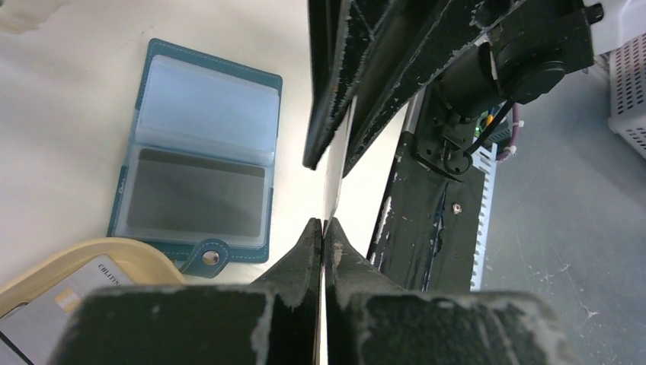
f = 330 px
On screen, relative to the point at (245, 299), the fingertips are higher.
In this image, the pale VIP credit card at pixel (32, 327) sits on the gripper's left.
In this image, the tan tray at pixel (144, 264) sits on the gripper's left.
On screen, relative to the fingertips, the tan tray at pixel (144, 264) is lower.
